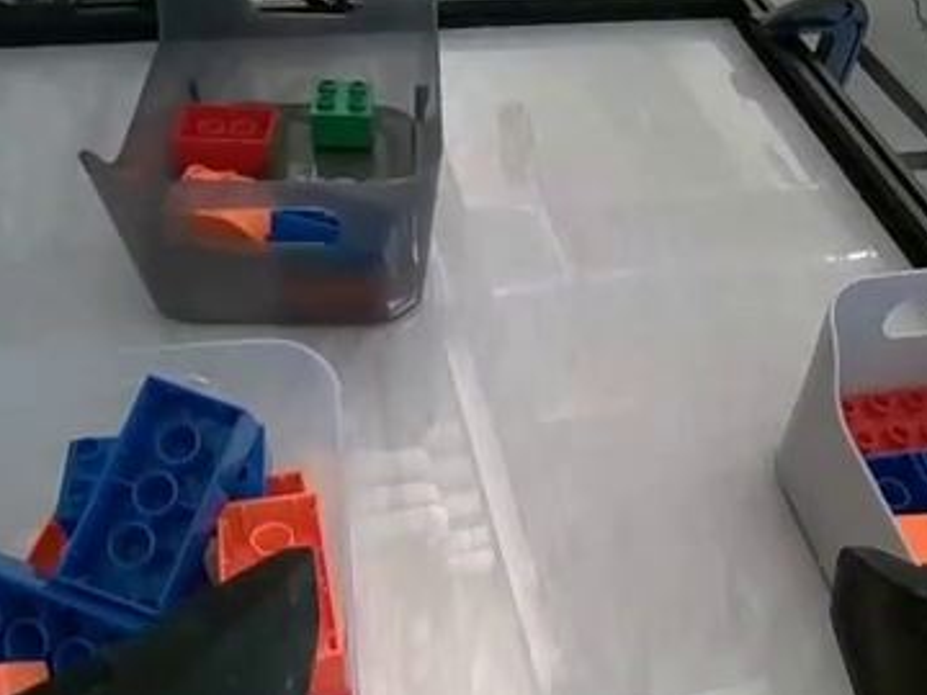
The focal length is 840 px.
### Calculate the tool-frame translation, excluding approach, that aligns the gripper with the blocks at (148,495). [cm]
left by 11.2 cm; down by 4.1 cm

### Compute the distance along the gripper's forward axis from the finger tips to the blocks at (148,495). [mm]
129 mm

